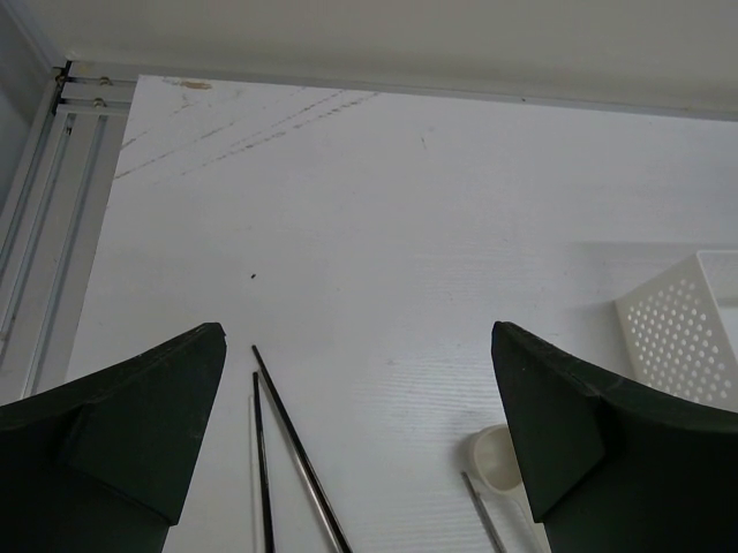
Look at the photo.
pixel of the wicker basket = wicker basket not visible
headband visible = no
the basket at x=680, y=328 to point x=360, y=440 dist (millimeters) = 260
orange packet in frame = no
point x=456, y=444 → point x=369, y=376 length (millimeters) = 85
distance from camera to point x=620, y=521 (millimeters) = 74
